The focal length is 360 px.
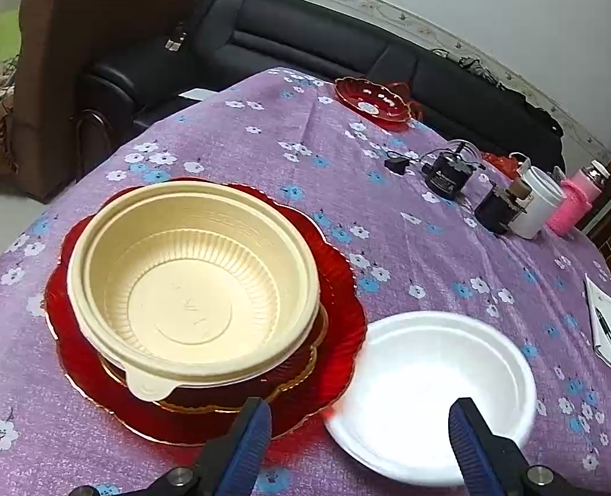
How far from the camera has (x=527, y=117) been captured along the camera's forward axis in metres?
1.366

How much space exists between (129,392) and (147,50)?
146.2 centimetres

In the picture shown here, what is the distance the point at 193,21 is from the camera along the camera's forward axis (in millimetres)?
1341

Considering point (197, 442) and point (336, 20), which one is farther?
point (336, 20)

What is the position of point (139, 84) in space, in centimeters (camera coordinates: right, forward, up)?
(-58.7, 106.6, 58.2)

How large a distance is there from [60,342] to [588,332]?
62.3cm

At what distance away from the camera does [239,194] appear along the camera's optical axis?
0.248m

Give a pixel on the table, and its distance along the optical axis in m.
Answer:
(361, 219), 0.394 m

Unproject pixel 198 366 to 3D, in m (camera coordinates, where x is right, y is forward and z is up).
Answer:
(-0.049, 0.149, -0.050)

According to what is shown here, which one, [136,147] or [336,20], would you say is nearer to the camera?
[136,147]

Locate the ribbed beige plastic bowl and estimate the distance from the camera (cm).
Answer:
[194,283], 23.7 cm

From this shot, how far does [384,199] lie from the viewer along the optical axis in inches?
17.45

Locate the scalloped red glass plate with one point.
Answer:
[85,383]

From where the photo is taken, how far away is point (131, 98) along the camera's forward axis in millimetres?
1061

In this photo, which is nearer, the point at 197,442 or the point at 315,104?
the point at 197,442

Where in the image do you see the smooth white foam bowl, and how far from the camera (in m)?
[431, 394], 0.201 m

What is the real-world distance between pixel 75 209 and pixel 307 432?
25.9 centimetres

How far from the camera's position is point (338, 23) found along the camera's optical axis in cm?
134.1

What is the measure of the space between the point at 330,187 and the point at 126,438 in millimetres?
329

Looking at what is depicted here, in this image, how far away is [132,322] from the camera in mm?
203

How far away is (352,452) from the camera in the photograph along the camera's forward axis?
173 millimetres
